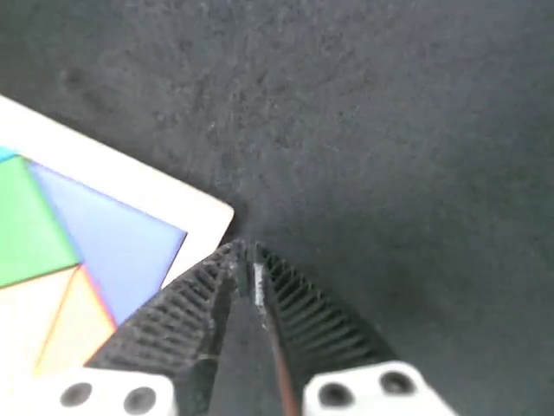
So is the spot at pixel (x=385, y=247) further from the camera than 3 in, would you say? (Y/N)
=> Y
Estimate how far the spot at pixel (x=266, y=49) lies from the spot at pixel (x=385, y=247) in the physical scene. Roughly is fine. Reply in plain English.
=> I get 3 in.
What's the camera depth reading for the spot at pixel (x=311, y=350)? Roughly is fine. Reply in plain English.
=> The spot at pixel (x=311, y=350) sits about 3 in away.
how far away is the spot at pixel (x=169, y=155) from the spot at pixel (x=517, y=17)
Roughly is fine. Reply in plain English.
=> I get 4 in.
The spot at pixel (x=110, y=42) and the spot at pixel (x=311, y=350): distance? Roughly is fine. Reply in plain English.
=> Straight line: 4 in.
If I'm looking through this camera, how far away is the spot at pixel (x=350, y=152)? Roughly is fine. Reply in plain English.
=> It's 5 in away.
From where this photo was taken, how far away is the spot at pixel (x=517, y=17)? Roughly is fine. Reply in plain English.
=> The spot at pixel (x=517, y=17) sits about 4 in away.
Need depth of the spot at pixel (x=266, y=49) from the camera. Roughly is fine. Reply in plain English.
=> It's 4 in away.
